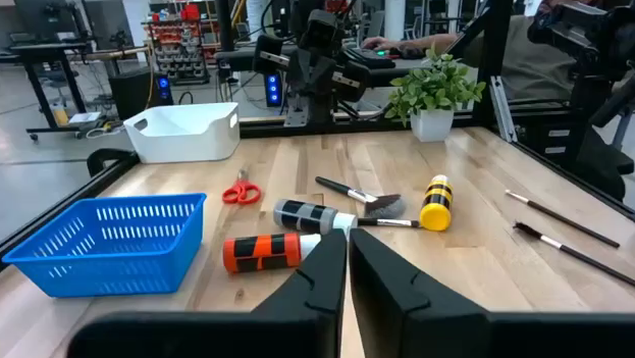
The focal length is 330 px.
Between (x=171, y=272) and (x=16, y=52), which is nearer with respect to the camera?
(x=171, y=272)

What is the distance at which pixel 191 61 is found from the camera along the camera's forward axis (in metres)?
4.721

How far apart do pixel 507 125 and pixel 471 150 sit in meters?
0.115

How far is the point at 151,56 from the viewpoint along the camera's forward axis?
440.3 cm

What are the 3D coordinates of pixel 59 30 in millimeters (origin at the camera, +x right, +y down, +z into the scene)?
(-2832, -1634, 3612)

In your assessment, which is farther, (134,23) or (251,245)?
(134,23)

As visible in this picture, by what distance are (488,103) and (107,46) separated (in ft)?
16.557

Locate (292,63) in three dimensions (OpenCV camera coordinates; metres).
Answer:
(-0.041, -0.184, 0.530)

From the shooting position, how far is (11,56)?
11.389 feet

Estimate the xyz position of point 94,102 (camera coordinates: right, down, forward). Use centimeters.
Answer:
(-307.8, -105.3, 452.5)

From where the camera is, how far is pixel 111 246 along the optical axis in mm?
388

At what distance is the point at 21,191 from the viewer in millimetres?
2597

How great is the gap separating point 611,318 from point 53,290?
1.330 feet

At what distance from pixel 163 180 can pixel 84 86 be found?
5.168m

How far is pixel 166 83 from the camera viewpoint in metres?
4.619

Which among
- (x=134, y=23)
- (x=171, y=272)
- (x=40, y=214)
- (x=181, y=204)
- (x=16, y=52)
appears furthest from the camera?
(x=134, y=23)

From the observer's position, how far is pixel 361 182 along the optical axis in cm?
51.6

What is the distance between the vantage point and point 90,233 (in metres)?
0.380

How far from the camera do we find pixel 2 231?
2.069 m

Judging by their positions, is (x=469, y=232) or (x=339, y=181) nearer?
(x=469, y=232)

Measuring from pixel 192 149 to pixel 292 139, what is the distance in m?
0.210

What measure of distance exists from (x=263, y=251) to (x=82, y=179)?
3130 mm

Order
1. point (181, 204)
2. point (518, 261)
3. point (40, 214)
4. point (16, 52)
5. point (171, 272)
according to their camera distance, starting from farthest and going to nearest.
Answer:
point (16, 52) > point (40, 214) > point (181, 204) > point (518, 261) > point (171, 272)
